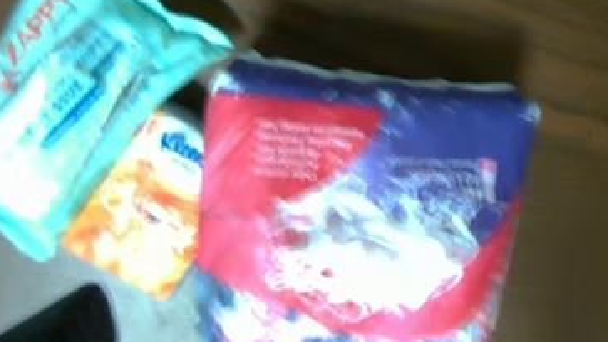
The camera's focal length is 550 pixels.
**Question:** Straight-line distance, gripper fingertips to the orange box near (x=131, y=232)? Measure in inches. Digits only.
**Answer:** 6

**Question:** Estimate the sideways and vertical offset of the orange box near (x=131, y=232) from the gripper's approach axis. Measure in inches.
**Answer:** 4 left / 3 down

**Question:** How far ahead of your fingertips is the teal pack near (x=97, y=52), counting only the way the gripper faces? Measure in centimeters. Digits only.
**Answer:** 12

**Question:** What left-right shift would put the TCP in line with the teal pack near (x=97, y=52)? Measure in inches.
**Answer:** 4 left

